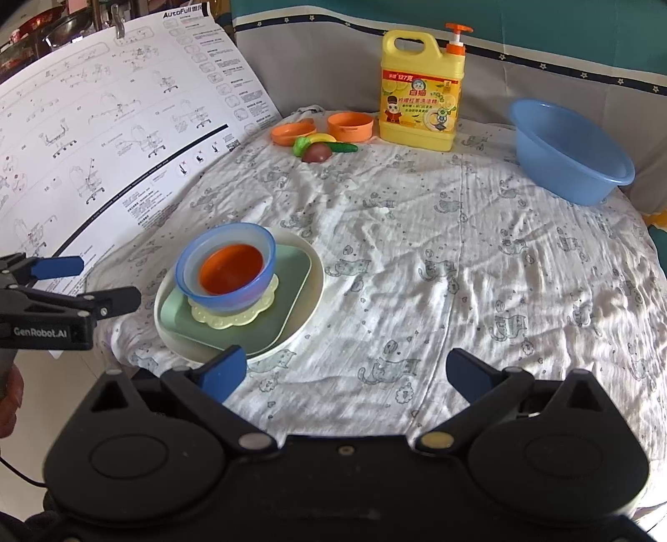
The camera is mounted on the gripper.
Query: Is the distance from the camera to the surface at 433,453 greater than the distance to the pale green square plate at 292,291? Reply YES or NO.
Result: NO
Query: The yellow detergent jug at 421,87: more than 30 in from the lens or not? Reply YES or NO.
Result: NO
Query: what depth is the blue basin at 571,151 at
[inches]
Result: about 19.9 in
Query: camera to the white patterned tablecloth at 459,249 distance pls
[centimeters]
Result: about 36.1 cm
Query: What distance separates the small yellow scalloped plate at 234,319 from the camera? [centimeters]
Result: about 28.1 cm
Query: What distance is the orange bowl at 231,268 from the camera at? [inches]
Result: about 11.6 in
